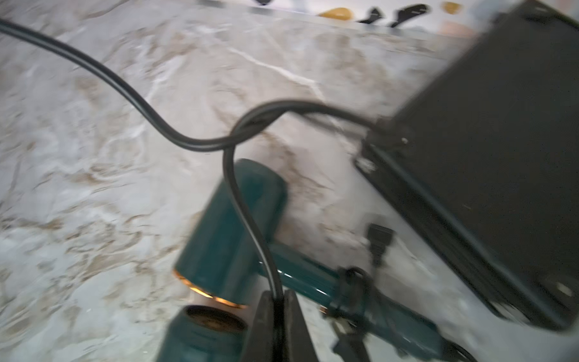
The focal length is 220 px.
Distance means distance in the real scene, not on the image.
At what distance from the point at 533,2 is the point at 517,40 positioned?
6.1 cm

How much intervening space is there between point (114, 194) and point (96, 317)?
4.89 inches

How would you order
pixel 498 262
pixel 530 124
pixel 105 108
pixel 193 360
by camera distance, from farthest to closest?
1. pixel 105 108
2. pixel 530 124
3. pixel 498 262
4. pixel 193 360

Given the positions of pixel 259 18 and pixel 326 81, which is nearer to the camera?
pixel 326 81

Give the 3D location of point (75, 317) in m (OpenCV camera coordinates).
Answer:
(-0.225, 0.134, 0.216)

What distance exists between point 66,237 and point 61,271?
35mm

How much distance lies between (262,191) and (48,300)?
26.3cm

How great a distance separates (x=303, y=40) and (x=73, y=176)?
1.200 feet

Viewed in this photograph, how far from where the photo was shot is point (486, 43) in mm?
256

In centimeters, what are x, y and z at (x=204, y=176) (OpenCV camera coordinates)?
(-10.7, -0.5, 26.5)

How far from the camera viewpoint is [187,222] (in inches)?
9.75

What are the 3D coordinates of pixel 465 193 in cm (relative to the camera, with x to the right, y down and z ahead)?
(15.5, 1.0, 19.9)

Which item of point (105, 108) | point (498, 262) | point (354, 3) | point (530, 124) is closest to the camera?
point (498, 262)

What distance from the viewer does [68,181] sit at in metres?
0.26

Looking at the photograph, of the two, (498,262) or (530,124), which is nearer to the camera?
(498,262)

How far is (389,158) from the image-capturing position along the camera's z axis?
21.0cm

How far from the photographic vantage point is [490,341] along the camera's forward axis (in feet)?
0.72

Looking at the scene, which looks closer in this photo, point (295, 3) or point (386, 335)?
point (386, 335)

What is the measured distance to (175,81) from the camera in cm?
30.9

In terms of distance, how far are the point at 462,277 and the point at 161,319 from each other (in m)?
0.31

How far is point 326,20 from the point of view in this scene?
0.35 meters

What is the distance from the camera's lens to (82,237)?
24.0cm

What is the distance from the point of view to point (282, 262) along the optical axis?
0.19 m
